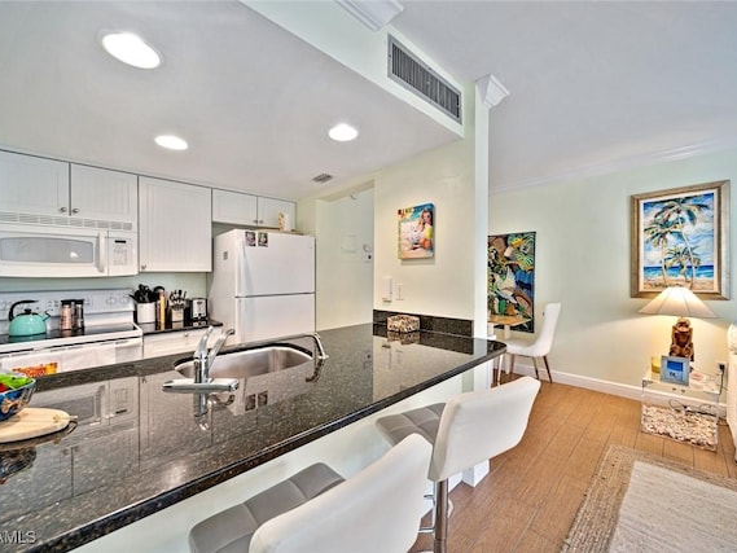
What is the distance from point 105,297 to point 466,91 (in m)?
3.16

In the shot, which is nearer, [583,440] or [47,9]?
[47,9]

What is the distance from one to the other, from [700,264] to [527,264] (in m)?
1.37

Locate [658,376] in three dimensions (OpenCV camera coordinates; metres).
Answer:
(2.34, 0.81, 2.59)

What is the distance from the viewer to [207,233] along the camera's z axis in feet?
9.47

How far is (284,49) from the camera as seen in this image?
1.17 meters

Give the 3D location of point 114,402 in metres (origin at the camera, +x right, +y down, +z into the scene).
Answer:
(-0.72, 0.35, 0.87)

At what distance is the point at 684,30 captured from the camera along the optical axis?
1480 mm

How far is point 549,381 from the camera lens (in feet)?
11.8

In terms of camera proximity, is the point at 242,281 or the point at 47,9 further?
the point at 242,281

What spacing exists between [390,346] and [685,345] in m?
2.77

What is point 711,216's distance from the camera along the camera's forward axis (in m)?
2.68

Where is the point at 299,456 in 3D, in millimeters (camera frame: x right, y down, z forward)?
(-259, 674, 1170)

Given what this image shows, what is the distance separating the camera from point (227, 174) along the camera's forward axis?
2.59m

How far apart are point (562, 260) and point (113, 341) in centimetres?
422

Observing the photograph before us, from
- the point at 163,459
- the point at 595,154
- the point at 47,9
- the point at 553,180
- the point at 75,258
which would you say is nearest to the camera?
the point at 163,459

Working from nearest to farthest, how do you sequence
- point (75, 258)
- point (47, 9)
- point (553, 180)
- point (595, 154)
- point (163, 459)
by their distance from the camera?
1. point (163, 459)
2. point (47, 9)
3. point (75, 258)
4. point (595, 154)
5. point (553, 180)

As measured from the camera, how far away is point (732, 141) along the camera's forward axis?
2.59m

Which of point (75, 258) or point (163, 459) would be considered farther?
point (75, 258)

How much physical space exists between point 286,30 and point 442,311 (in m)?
1.60

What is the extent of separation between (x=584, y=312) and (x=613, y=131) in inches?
70.8

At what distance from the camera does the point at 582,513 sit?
1656 millimetres

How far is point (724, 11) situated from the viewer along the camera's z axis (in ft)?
4.52
